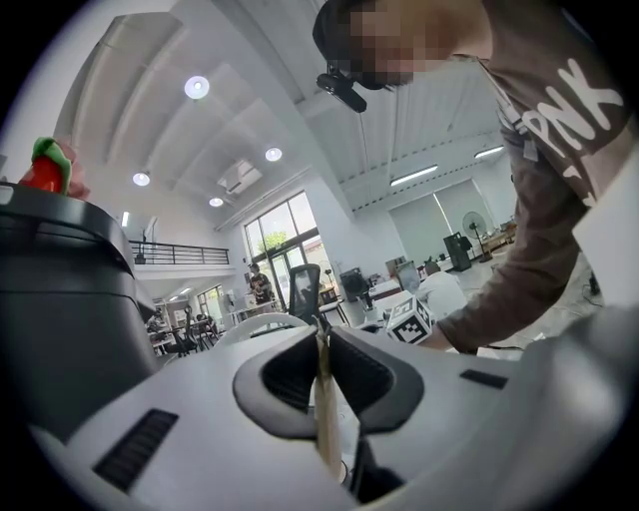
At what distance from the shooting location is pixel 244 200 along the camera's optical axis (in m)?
5.579

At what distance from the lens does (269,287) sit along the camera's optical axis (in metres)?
3.243

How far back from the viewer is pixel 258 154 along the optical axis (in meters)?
4.226

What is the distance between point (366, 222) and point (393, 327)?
189.49 inches

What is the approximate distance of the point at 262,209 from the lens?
18.863 feet

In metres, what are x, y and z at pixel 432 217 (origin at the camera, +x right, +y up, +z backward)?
(3.652, 1.198, -4.220)

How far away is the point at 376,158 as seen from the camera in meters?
2.510

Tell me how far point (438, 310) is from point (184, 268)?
271.06 inches

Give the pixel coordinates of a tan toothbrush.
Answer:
(324, 420)

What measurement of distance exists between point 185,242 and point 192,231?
1.917 ft

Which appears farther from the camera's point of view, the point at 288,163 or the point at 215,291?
the point at 215,291

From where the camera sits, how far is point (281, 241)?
5.602 metres

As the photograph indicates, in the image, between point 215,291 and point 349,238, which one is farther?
point 215,291

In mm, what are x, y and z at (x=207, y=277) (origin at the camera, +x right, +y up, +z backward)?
(-4619, -993, -5206)

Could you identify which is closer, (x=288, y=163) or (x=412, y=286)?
(x=412, y=286)

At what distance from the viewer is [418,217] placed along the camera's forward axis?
14.249 feet

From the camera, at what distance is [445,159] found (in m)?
2.773

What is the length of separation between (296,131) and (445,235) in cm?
520.1
